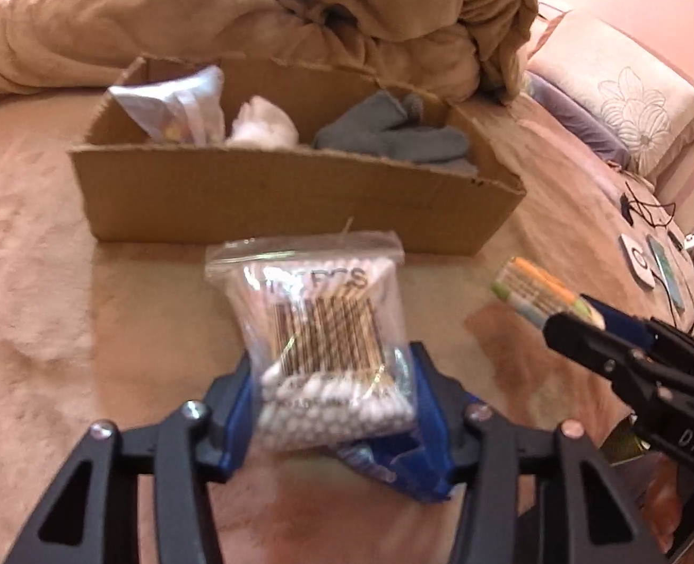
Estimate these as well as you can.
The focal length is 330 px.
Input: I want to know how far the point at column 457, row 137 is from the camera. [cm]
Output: ~21.5 cm
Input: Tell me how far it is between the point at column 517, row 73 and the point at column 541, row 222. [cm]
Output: ~36.7 cm
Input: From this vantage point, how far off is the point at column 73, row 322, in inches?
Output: ~4.5 in
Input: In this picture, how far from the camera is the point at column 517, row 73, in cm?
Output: ~44.7 cm
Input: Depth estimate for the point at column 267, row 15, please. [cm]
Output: ~27.0 cm
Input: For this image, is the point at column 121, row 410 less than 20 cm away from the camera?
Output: Yep
